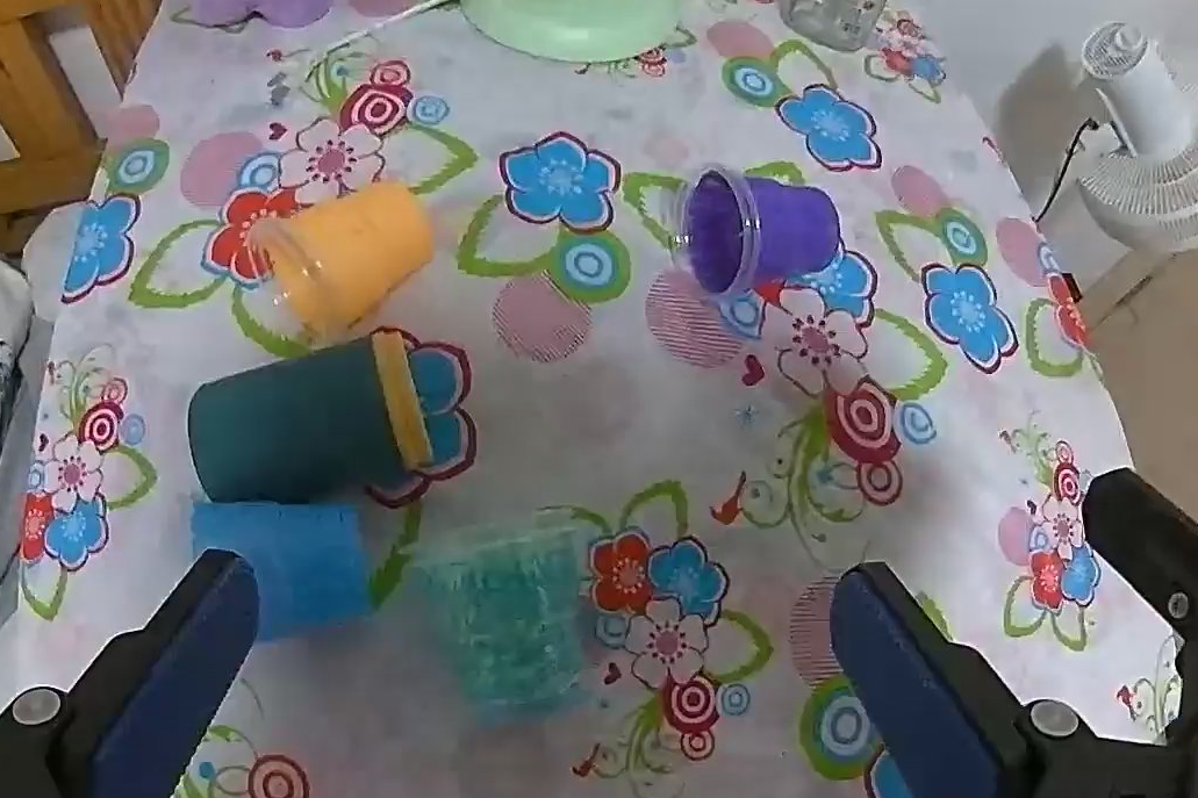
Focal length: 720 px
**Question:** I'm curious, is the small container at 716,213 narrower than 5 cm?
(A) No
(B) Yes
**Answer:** A

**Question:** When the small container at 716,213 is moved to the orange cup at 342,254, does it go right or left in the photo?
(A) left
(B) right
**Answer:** A

